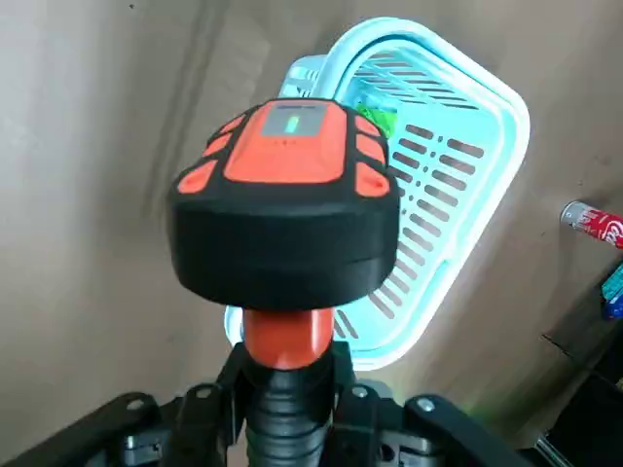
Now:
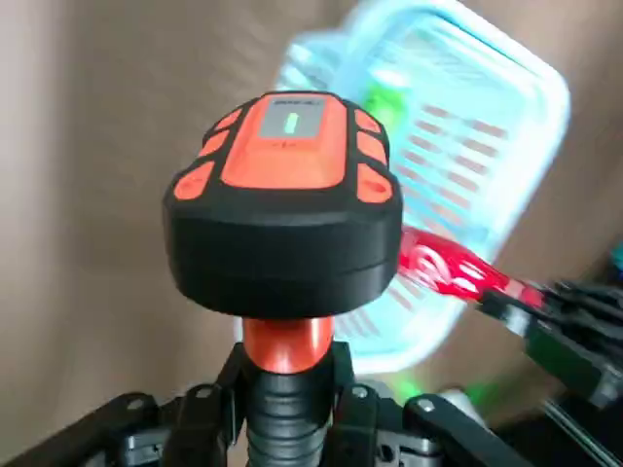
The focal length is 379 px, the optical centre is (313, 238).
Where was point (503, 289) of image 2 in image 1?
moved
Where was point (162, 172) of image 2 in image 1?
[164, 173]
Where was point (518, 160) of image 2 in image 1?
[491, 177]
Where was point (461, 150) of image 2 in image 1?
[442, 167]
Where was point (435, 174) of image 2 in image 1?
[418, 189]
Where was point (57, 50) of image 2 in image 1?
[80, 57]
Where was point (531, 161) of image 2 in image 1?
[503, 178]
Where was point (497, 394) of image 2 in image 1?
[482, 419]
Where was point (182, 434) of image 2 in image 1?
on the gripper
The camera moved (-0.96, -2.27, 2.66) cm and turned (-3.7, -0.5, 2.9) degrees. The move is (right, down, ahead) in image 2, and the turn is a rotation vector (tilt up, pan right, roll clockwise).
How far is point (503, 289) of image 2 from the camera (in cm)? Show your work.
Same point in image 1: it moved, so can't triangulate
Depth by eye ≈ 32.8 cm
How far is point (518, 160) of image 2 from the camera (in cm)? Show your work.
Same point in image 1: (491, 177)
Lens distortion: small
Without the rotation = (491, 177) rotated by (3.7, 0.5, -2.9) degrees = (493, 142)
Disparity in x = 493 - 518 = -25 px
Pixels from centre = 493 - 313 = 180 px
Depth = (focal length · move right - pixels from centre · move ahead) / disparity = (379 · (-0.96) - 180 · 2.66) / (-25) = (-363.84 - 478.8) / (-25) = -842.64 / (-25) = 33.7 cm
